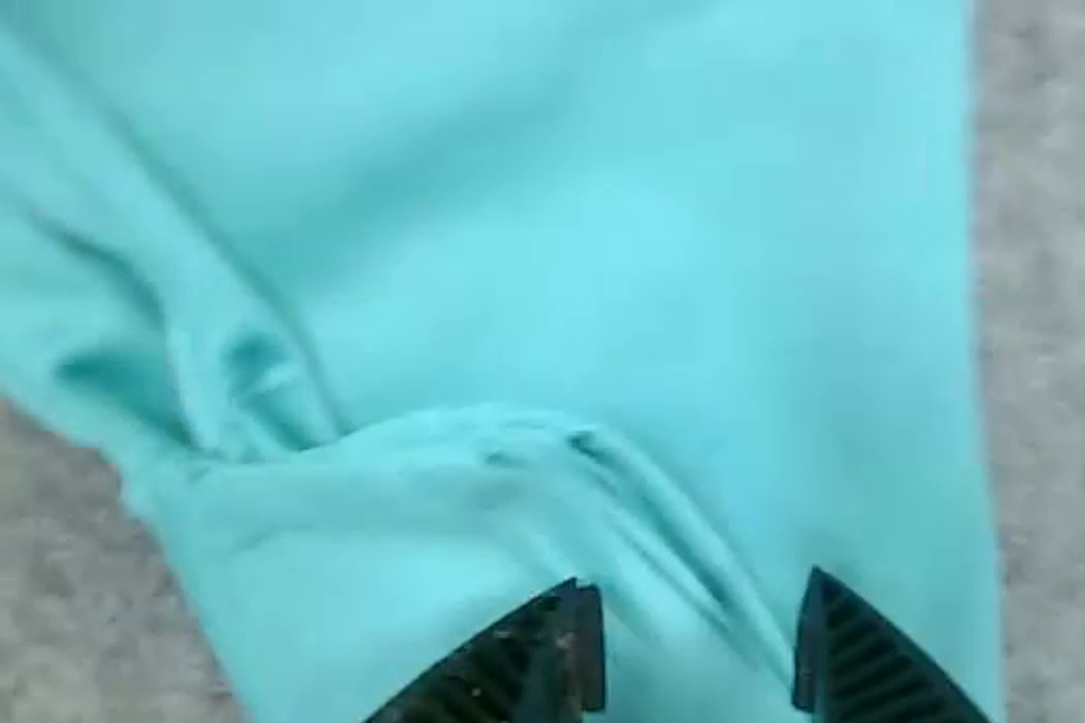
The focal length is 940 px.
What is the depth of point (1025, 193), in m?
0.134
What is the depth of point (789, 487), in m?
0.146
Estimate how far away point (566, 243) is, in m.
0.131
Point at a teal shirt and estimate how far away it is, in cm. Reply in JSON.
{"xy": [620, 249], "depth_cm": 13.2}
